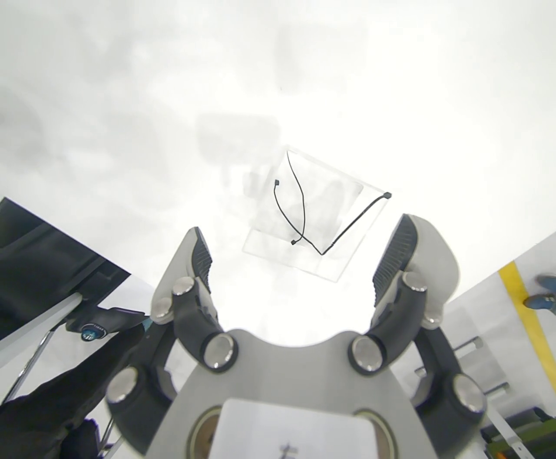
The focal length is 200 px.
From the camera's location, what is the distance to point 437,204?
0.212 metres

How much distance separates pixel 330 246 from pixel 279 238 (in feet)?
0.181

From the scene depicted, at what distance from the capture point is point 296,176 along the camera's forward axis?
0.188 meters

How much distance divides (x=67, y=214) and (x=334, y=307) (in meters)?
0.297

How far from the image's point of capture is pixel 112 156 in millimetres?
167

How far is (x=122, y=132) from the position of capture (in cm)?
16.1

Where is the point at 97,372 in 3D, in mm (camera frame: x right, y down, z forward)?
(-661, 529, 644)

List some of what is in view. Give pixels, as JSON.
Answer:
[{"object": "clear square plastic sheet", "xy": [348, 204]}]

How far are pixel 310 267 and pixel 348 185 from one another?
0.102 m

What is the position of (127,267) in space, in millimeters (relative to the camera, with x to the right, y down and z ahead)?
(-176, 55, 203)

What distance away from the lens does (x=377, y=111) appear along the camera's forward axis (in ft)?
0.570

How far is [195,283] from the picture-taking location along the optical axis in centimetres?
8.4

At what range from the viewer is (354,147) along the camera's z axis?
0.183m

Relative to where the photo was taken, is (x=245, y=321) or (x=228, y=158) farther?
(x=245, y=321)

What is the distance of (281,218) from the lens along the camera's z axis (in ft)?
0.659

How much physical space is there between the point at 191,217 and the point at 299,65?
0.167m

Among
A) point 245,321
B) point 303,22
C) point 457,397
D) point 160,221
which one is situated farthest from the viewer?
point 245,321

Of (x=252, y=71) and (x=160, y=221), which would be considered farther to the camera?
(x=160, y=221)
